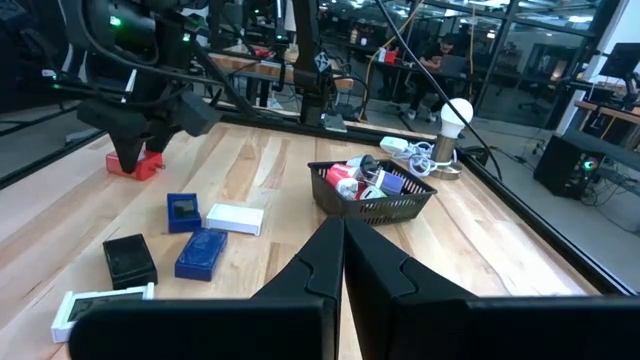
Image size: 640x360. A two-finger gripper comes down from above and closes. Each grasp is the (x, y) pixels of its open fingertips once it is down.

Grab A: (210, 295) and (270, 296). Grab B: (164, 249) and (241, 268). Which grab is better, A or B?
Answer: B

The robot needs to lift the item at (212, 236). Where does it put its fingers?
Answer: [[175, 251], [230, 260]]

